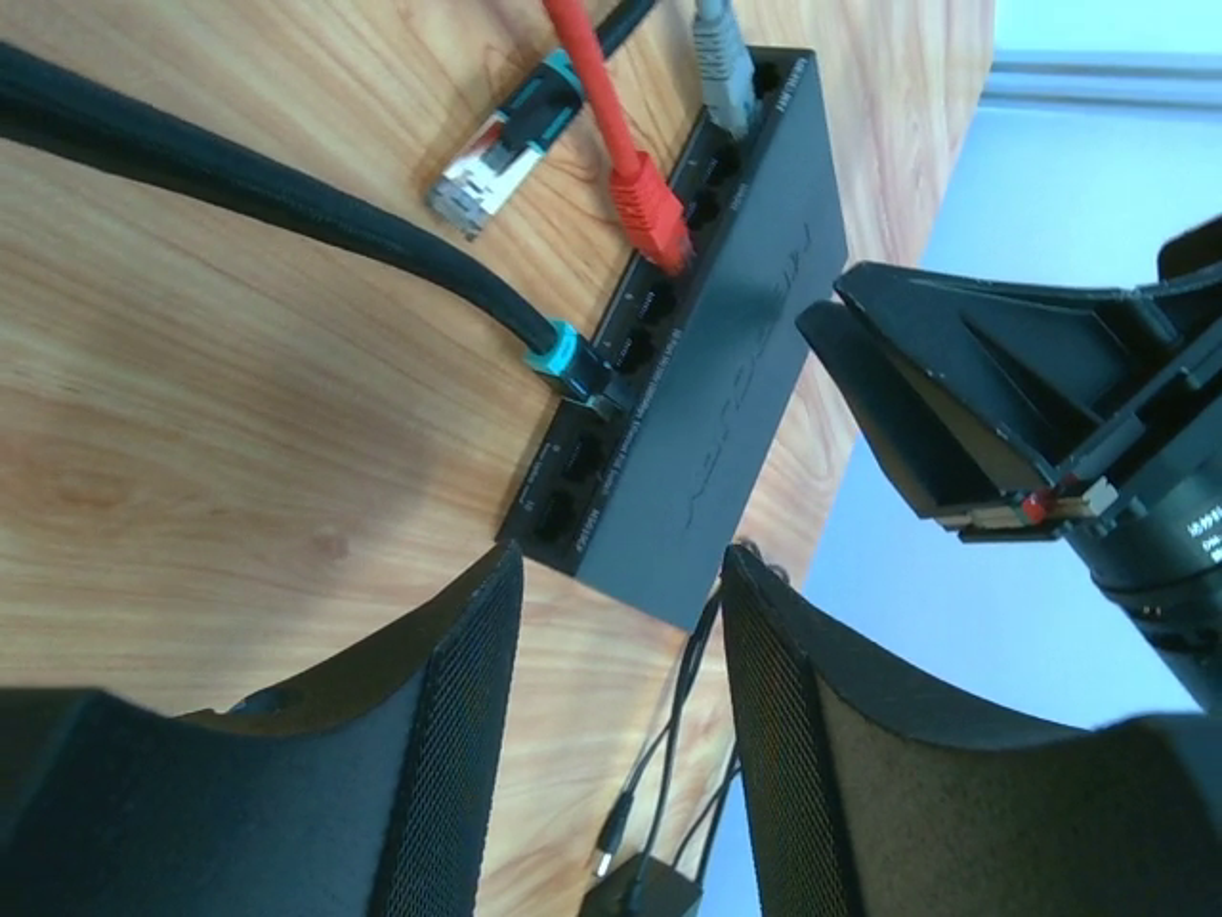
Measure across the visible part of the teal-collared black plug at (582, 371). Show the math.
Actual size ≈ 1.2 cm
Edges: (562, 392), (598, 356)
Size in the image = √((598 - 562)² + (392 - 356)²) = 51 px
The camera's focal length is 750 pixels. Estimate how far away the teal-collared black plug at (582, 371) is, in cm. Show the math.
Depth = focal length × actual size / size in the image = 750 × 1.2 / 51 = 17.6 cm
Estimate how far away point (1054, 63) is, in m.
0.55
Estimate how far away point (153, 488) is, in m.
0.11
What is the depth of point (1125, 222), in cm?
52.4
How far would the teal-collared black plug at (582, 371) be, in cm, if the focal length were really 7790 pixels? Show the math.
Depth = focal length × actual size / size in the image = 7790 × 1.2 / 51 = 183.3 cm
